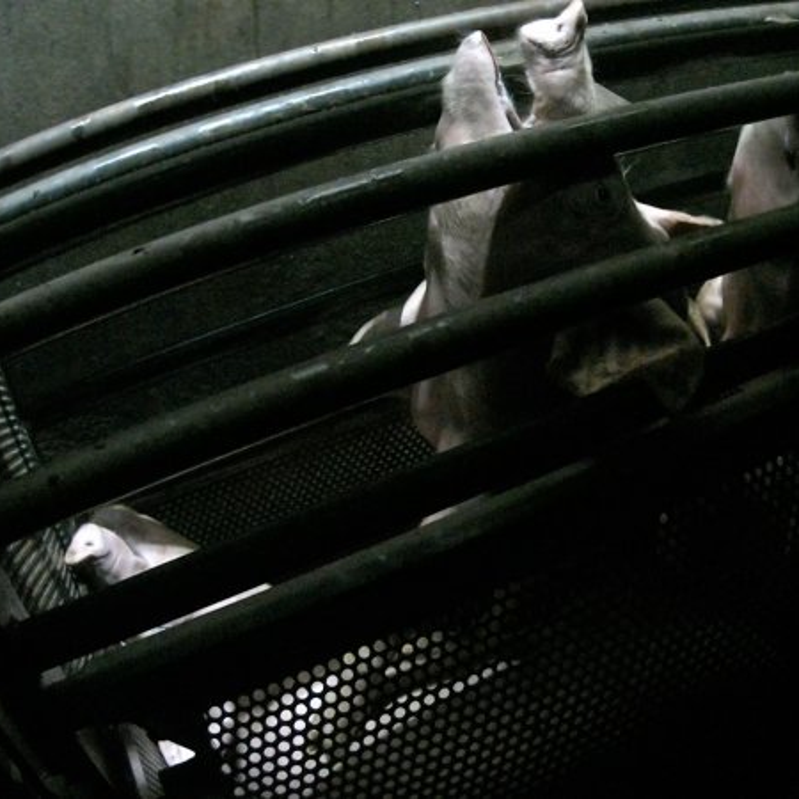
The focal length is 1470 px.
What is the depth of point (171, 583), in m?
2.065
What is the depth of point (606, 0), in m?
3.266
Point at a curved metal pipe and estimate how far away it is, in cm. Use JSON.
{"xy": [476, 334], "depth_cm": 206.5}
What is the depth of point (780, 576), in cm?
253.7
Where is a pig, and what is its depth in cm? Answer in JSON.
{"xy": [537, 253], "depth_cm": 227.3}
